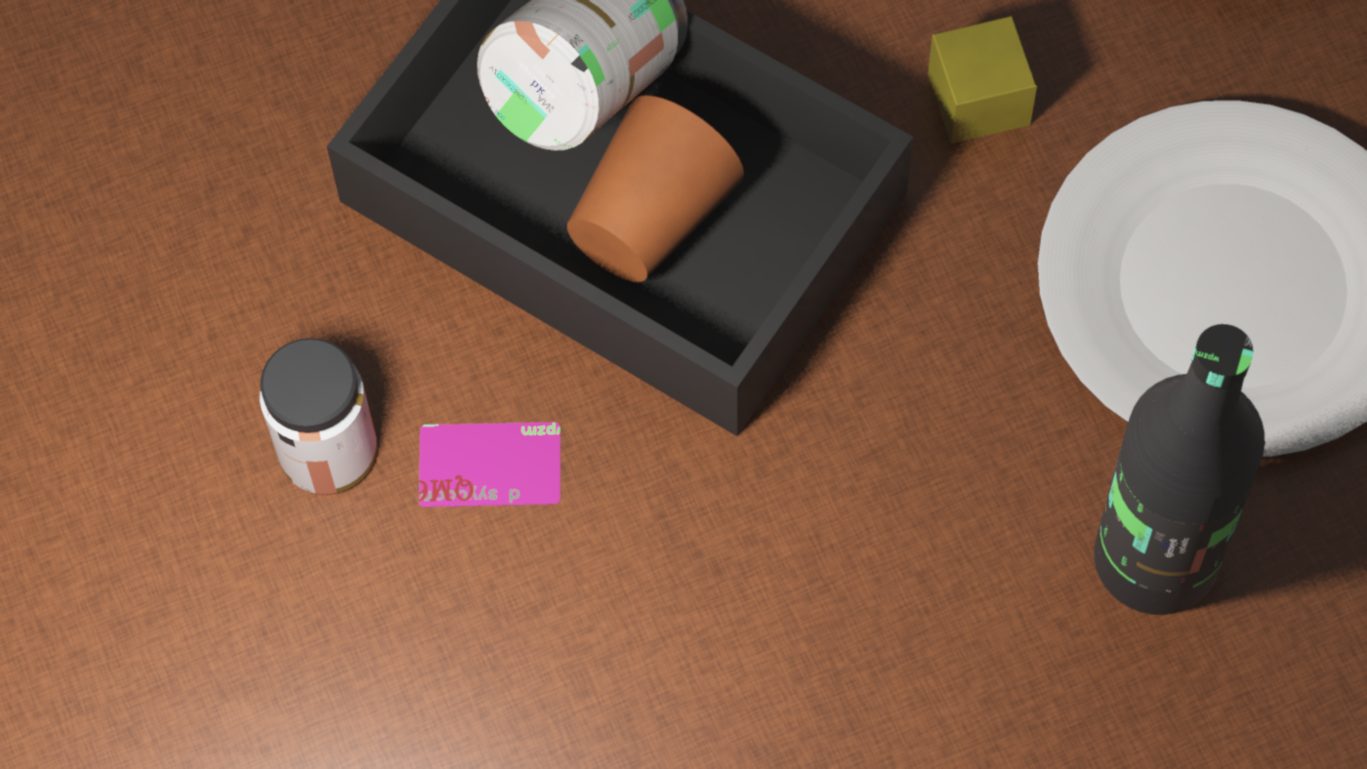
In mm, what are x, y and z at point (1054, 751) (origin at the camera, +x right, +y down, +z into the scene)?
(218, 217, 1940)

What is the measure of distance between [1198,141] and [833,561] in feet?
1.200

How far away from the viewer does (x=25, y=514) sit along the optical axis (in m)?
2.010

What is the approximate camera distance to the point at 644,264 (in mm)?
2012

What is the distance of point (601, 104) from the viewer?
1975 mm

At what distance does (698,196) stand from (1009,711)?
1.203 ft

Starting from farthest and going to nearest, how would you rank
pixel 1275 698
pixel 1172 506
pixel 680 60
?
pixel 680 60
pixel 1275 698
pixel 1172 506

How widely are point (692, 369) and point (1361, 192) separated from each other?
1.463 ft

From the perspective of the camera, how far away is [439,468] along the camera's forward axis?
2017 mm

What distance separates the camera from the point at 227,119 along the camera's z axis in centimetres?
211.9

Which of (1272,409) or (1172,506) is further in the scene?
(1272,409)

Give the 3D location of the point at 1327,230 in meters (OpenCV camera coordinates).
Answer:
(0.405, -0.097, 2.070)

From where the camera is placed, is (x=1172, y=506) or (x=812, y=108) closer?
(x=1172, y=506)

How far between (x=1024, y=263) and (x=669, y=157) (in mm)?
239

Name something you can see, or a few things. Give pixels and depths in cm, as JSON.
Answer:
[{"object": "block", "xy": [981, 79], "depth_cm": 206.3}, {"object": "cup", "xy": [652, 187], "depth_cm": 200.6}]

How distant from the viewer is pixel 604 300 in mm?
1980

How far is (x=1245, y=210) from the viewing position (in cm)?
207.8

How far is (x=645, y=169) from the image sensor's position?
6.591 ft
